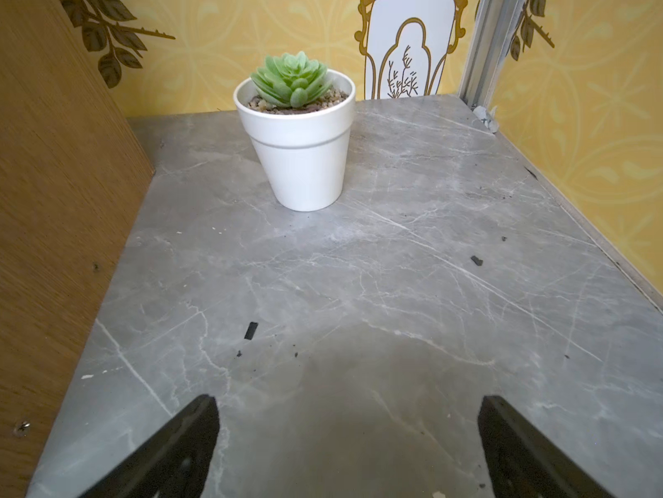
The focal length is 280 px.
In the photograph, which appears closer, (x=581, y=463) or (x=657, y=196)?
(x=581, y=463)

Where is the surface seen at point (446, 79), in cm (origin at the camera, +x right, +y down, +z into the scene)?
(18.7, -25.5, 44.3)

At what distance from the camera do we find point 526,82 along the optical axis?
1.199ft

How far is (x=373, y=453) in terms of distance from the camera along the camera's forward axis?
0.476ft

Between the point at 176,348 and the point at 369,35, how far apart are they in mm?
424

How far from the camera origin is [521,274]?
216 mm

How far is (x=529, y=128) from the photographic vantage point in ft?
1.202

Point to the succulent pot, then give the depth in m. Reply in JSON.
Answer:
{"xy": [303, 163], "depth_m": 0.220}

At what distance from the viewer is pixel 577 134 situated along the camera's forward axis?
0.999 feet

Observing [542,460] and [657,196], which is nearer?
[542,460]

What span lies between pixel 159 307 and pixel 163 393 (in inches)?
2.34

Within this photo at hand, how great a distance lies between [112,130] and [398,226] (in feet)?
0.864

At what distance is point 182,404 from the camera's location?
0.534 feet

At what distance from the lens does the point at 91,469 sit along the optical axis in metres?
0.146

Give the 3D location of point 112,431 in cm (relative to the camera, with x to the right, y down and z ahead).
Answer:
(-11.8, 9.2, 15.6)

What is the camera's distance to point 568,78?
0.309 m

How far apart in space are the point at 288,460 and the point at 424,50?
49.0 cm

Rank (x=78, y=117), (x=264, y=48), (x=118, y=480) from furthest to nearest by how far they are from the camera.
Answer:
(x=264, y=48)
(x=78, y=117)
(x=118, y=480)
